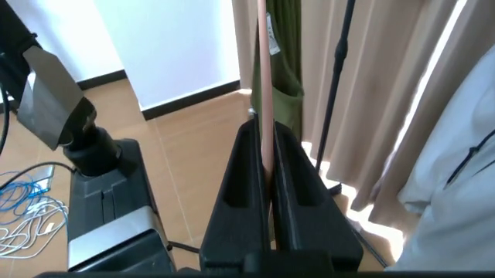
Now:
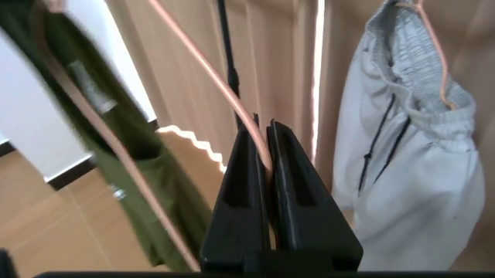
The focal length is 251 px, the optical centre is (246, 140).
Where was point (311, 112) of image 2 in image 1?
[409, 102]
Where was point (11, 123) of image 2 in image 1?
[130, 55]
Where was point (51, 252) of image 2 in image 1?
hidden
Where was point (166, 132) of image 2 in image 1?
[245, 94]
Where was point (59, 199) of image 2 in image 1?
[147, 128]
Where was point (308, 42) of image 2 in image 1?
[436, 27]
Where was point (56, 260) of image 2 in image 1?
hidden
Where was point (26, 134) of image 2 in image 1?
[137, 66]
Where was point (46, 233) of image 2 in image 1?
hidden
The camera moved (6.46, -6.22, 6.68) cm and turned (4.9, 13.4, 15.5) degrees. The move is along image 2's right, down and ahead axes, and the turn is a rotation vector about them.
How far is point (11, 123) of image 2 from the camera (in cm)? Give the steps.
In image 1: (130, 55)
Lens distortion: too large to triangulate
Estimated depth ≈ 127.2 cm
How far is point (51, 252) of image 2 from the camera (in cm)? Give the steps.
In image 1: hidden, so can't triangulate
Estimated depth ≈ 130.1 cm
